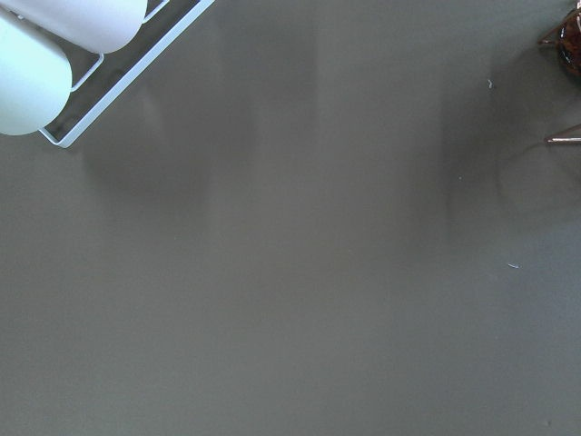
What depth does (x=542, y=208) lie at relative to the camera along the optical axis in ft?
1.239

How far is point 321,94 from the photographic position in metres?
0.384

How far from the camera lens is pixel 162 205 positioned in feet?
1.255

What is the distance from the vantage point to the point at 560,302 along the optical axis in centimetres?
37.5

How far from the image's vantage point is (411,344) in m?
0.375

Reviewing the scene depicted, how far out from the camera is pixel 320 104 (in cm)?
38.3

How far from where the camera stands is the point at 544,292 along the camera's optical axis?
37.5 centimetres

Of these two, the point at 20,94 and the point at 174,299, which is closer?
the point at 20,94

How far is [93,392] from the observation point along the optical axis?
0.378m

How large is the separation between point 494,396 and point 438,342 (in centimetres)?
6.8

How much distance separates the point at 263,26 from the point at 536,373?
0.396 metres

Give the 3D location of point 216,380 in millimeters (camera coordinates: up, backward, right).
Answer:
(-142, -376, -67)

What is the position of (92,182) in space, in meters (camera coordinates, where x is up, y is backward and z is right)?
(0.035, -0.384, -0.181)

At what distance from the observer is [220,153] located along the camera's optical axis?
38.3 cm

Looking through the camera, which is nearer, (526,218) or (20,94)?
(20,94)

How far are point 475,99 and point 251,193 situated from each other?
21.9 centimetres

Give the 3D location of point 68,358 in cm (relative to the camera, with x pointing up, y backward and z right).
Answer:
(-12.4, -37.9, -20.0)

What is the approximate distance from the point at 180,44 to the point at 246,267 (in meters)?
0.213

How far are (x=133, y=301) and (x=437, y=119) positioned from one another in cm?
31.9

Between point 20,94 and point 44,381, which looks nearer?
point 20,94

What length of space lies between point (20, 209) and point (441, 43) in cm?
41.3
